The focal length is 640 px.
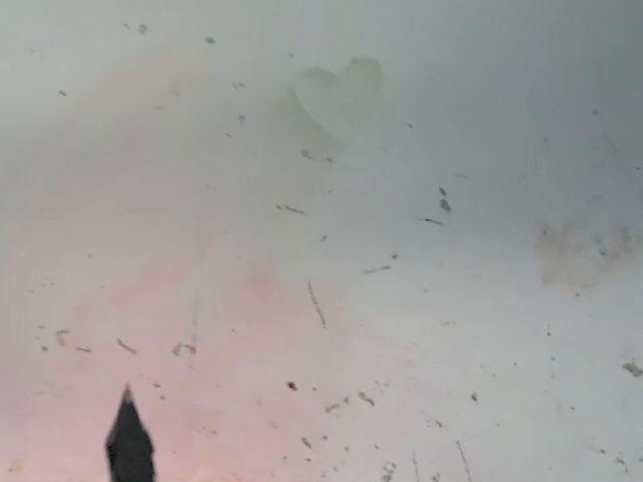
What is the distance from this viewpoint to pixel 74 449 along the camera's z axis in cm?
24.7

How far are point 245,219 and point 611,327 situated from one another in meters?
0.13

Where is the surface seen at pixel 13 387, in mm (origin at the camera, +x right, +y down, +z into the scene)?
(-133, 61, 256)

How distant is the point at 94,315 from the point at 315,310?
93 millimetres

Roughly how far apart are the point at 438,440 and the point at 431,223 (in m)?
0.07

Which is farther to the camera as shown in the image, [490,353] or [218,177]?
[218,177]

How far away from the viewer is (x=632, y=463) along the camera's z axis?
237mm

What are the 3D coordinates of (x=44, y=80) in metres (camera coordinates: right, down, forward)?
(-0.133, -0.073, 0.295)

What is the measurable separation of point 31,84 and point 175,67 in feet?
0.24

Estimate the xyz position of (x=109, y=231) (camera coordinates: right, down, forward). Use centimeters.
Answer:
(-9.3, -0.4, 27.2)

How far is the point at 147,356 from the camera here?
255mm

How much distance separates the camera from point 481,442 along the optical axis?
0.790 ft

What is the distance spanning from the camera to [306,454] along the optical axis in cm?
24.2

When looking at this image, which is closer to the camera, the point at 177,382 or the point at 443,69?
the point at 177,382

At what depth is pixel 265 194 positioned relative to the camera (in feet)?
0.89

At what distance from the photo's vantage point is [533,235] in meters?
0.26

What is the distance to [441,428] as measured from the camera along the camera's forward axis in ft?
0.80

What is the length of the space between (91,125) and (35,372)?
0.360ft

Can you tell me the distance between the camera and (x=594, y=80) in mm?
272

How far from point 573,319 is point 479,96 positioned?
8.3cm
